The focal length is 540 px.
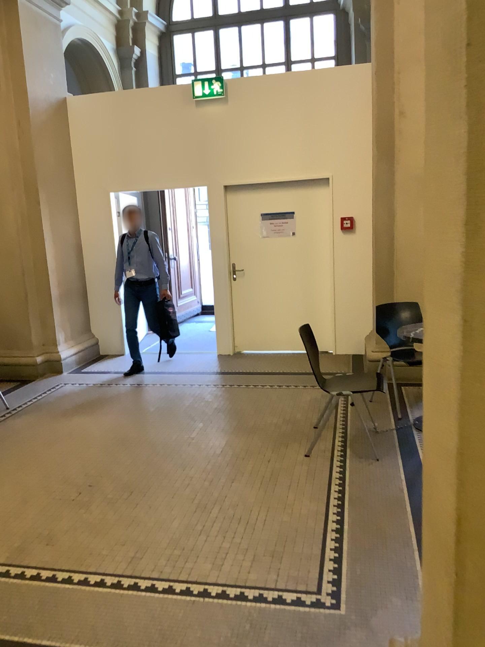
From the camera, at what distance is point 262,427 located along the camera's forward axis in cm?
409

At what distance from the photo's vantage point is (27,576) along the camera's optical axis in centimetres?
246

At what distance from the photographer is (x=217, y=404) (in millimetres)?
4656

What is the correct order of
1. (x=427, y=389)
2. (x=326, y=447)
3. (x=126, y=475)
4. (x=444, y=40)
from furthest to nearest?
1. (x=326, y=447)
2. (x=126, y=475)
3. (x=427, y=389)
4. (x=444, y=40)

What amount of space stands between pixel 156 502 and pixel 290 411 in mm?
1633

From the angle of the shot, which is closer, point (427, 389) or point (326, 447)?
point (427, 389)

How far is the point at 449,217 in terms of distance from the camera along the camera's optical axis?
0.97 meters

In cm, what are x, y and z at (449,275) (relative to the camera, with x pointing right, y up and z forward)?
(38, 7, 98)

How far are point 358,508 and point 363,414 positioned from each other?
1040 mm

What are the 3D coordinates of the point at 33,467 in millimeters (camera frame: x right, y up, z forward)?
(-1390, -1007, 3590)

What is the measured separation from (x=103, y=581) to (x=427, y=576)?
1.62 metres

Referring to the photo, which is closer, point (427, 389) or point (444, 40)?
point (444, 40)

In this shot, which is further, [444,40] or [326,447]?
[326,447]

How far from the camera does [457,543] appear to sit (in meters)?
1.01

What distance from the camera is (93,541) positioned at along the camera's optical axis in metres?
2.71

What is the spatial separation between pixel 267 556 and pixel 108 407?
100 inches

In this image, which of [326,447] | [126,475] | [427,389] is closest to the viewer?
[427,389]

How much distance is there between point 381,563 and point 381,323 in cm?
195

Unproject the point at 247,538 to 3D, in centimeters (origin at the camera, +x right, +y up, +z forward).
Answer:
(3, -110, 266)

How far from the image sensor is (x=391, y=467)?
3309 millimetres

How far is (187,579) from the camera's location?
2.37 meters

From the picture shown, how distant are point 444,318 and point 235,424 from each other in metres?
3.26

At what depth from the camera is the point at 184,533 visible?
2.74m
